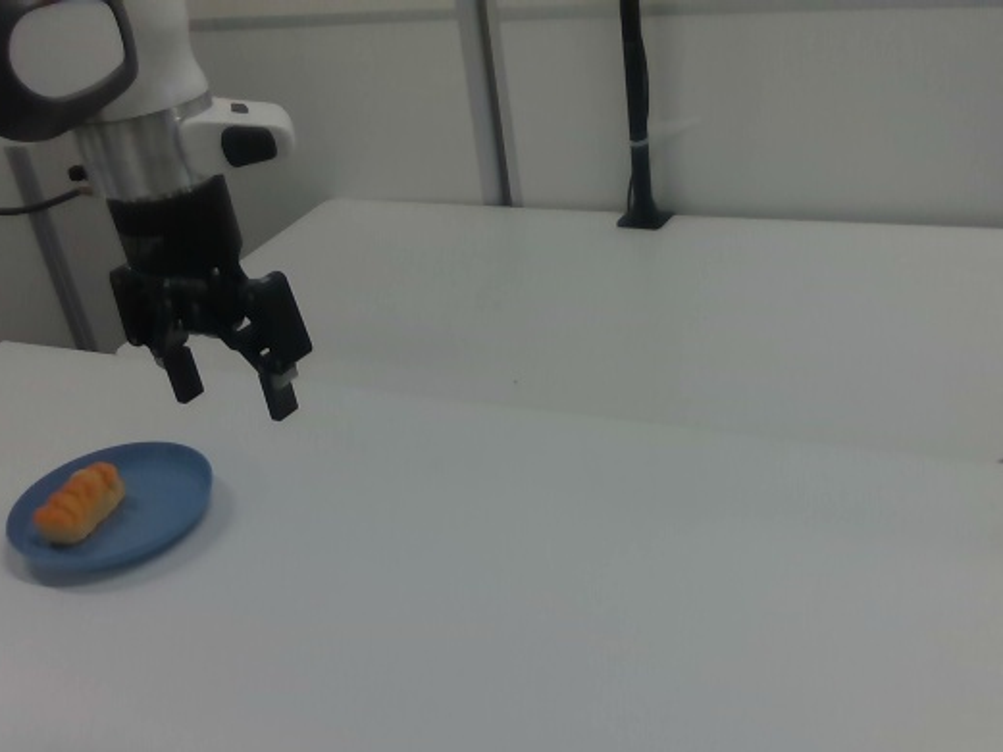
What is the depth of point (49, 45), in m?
0.61
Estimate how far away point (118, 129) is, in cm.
68.7
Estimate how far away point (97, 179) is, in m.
0.71
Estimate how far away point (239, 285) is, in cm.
75.7
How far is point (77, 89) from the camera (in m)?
0.62
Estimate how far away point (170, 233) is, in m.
0.73
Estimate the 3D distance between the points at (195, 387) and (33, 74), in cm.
29.3
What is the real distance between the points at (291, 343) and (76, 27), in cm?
23.5
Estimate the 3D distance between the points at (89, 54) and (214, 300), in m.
0.18
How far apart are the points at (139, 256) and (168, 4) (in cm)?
15.4
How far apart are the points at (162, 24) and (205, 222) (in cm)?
11.9
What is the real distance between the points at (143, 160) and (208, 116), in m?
0.05
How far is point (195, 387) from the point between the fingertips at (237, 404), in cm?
4.4
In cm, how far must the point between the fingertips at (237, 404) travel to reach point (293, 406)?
5.6
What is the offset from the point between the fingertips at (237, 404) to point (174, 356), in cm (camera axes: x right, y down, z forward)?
-4.6, -3.4, 0.1
